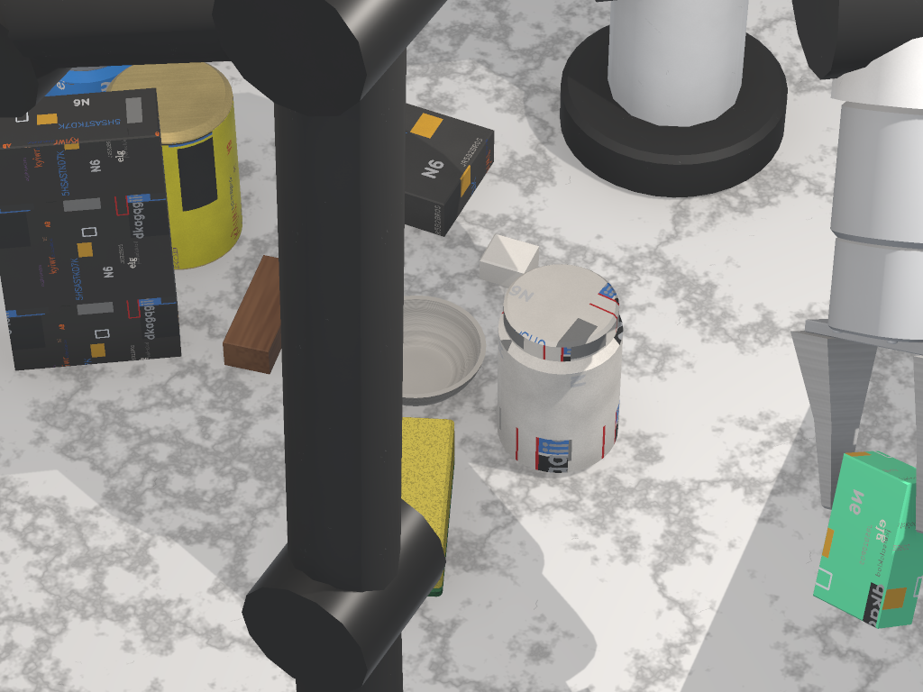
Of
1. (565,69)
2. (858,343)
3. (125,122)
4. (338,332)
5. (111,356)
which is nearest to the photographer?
(338,332)

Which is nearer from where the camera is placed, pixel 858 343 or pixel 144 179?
pixel 858 343

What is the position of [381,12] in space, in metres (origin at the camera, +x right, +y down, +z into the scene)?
(-0.029, -0.121, 1.121)

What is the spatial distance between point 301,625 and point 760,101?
0.609 m

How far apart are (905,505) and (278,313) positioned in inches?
18.67

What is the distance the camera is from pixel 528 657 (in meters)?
1.626

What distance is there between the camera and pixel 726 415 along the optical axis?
5.719ft

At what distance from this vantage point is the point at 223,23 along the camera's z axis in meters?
1.142

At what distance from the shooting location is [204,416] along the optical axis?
174.4 cm

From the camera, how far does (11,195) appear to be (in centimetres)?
166.8

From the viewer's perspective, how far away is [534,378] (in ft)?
5.430

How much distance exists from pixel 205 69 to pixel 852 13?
20.50 inches

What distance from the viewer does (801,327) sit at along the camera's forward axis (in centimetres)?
179.0

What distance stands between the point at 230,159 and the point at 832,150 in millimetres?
377

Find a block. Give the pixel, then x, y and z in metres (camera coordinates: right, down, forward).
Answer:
[257, 323], at (-0.117, -0.013, 1.766)

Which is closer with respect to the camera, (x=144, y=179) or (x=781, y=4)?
(x=144, y=179)

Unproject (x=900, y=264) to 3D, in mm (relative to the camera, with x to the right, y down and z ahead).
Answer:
(199, -37, 1404)

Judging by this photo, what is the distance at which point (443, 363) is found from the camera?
1.766 m
